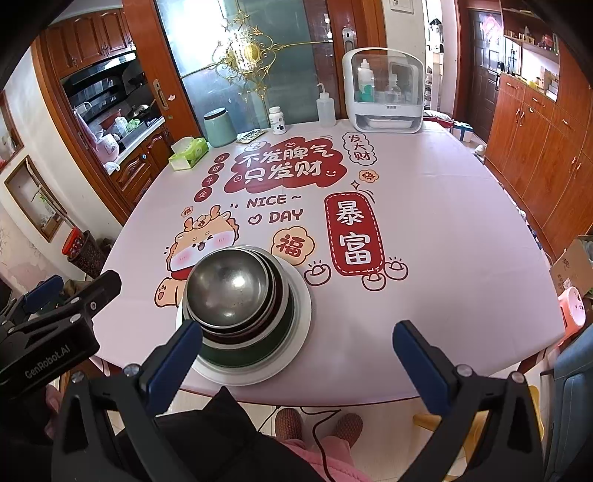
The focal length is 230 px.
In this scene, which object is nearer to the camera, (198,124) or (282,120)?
(282,120)

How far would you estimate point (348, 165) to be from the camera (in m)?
0.548

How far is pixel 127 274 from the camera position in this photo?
1.474 feet

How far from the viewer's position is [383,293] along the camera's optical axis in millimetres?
332

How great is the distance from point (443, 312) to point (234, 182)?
0.571 m

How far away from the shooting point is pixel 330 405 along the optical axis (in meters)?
0.253

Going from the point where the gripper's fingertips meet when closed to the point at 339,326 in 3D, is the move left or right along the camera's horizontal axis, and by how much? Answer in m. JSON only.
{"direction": "right", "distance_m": 0.060}

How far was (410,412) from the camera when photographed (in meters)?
0.725

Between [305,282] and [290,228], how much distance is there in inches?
4.95

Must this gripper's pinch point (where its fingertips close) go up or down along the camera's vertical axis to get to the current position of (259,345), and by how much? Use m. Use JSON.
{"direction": "down", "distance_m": 0.075}

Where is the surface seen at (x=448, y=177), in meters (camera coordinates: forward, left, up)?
(0.472, -0.395, 0.204)

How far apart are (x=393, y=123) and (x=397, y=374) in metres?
0.716

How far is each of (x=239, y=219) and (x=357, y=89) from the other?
0.545 meters

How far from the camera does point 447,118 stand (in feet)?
5.870

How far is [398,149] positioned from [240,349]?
0.652 metres

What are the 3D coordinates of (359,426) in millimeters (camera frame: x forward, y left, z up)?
(718, -259, -713)

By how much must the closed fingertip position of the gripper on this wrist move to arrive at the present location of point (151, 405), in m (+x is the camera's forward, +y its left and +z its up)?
(-0.071, 0.056, -0.020)

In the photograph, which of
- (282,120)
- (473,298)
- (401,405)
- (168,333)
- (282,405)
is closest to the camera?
(282,405)

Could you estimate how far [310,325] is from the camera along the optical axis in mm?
323

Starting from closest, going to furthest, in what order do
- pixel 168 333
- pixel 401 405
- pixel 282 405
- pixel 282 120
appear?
pixel 282 405 → pixel 168 333 → pixel 282 120 → pixel 401 405

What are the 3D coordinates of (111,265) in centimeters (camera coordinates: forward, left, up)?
(48.3, 52.8, -2.9)

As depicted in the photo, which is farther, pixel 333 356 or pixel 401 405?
pixel 401 405

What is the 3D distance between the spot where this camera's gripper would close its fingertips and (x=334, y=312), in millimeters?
213

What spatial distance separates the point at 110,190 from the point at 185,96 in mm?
859

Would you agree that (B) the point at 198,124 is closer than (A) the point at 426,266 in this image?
No

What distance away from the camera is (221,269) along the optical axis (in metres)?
0.289

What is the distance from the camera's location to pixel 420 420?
25.14 inches
